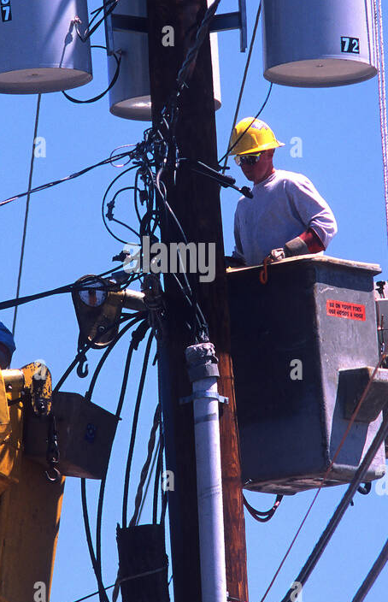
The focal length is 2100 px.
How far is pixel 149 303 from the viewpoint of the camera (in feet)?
35.7

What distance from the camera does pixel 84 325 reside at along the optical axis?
1120 centimetres

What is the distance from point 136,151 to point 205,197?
438 millimetres

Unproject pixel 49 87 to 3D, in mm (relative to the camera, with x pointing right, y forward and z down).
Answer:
(-781, 11358, -1156)

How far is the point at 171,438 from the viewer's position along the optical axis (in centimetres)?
1077

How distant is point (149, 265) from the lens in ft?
35.6

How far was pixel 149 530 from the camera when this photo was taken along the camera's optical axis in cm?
1094

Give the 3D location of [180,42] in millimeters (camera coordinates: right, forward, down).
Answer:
(-70, 11108, -1369)

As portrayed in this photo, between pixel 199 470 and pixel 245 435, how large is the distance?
2.54 feet

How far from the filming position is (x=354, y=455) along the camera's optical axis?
11.1 metres

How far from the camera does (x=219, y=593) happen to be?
10496 millimetres

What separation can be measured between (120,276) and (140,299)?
0.17 metres

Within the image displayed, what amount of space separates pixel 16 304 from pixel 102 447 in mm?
945

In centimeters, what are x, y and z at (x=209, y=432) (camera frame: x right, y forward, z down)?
(8, 1054, 66)

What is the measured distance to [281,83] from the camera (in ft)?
38.3

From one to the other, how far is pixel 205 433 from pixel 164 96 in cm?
182

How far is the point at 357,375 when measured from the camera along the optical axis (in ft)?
36.4

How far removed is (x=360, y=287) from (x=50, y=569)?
2249mm
